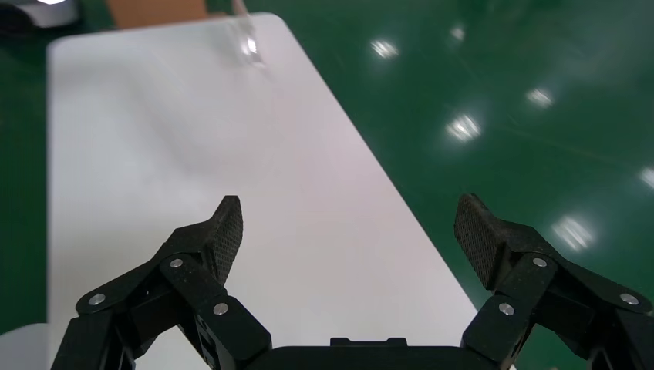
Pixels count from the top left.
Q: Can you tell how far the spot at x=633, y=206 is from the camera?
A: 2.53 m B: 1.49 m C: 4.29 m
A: B
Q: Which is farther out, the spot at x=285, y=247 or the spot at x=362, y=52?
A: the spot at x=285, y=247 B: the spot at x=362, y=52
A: B
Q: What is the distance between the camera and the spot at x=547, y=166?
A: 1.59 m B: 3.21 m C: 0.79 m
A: A
